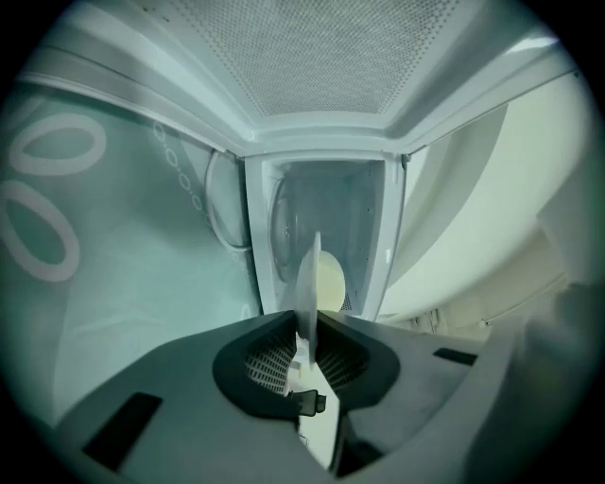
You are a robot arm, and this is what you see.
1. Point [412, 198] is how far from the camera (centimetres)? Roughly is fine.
59 centimetres
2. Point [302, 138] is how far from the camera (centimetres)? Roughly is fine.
14 centimetres
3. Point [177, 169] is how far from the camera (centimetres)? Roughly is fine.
10 centimetres
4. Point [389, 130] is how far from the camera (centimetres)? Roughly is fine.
11 centimetres
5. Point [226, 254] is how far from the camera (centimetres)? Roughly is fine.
20 centimetres
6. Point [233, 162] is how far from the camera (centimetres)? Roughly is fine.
19 centimetres
